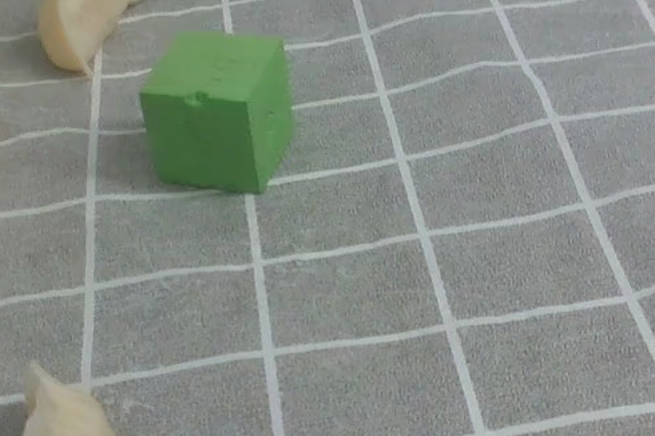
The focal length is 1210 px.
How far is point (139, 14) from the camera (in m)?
0.45
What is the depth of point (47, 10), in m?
0.43
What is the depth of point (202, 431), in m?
0.30
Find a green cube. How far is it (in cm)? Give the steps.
Position in the image: (215, 94)
Endpoints: (212, 187), (222, 34)
Size in the image = √((222 − 212)² + (187 − 34)²) = 153 px
Actual size ≈ 4.5 cm
Depth = focal length × actual size / size in the image = 1210 × 4.5 / 153 = 35.6 cm
